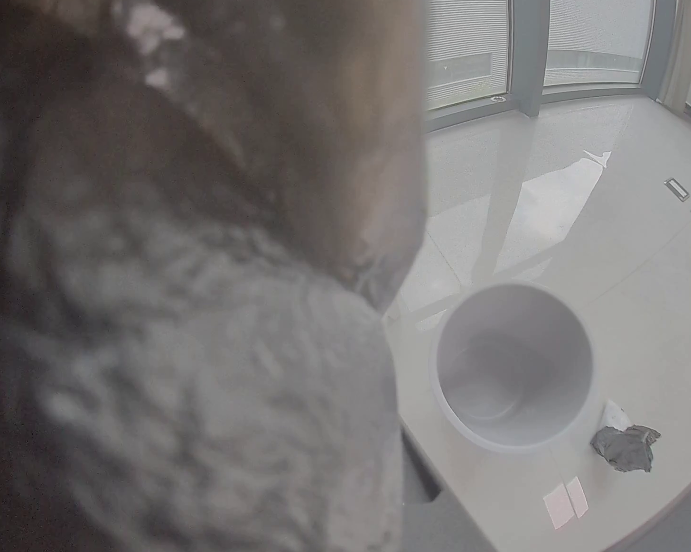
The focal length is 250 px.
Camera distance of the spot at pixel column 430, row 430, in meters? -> About 0.427m.
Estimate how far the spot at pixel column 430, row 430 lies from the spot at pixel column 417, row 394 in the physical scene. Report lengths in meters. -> About 0.081m.
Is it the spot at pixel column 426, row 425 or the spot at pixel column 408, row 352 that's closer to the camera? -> The spot at pixel column 426, row 425.
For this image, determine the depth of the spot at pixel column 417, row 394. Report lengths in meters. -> About 0.474m.
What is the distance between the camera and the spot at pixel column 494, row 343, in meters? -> About 0.436m.
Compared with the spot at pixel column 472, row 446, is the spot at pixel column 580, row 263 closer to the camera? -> Nope.
